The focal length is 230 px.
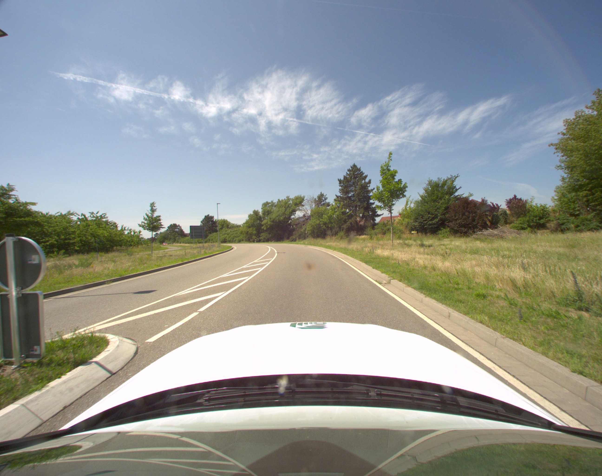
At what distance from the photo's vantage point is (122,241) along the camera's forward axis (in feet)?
128

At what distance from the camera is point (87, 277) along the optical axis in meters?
9.63

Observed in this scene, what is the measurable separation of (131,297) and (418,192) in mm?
36605

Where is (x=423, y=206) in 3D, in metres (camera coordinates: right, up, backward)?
(16.70, 4.23, -31.90)

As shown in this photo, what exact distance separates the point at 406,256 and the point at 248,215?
57.4 metres

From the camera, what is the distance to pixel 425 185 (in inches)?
1293

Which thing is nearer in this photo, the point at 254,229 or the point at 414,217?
the point at 414,217

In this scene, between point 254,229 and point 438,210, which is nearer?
point 438,210

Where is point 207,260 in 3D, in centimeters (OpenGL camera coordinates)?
(-724, -171, -1662)

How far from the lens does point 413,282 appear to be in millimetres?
6071

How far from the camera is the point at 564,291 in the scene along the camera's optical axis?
13.6ft

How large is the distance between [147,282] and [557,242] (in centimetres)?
1892

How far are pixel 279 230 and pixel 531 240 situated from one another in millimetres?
49616

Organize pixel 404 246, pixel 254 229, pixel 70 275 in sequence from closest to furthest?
pixel 70 275 → pixel 404 246 → pixel 254 229

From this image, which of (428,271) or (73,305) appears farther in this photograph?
(428,271)

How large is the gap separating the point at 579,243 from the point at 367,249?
10.3m

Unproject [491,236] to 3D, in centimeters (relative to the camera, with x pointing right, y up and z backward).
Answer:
(1313, 0, -1590)

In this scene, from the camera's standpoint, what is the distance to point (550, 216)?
24.5 meters

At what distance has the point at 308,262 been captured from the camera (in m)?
12.3

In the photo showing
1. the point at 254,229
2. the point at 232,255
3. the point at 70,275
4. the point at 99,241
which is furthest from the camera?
the point at 254,229

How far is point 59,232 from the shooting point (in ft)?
101

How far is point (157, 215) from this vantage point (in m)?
23.5

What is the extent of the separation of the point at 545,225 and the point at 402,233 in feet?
47.9
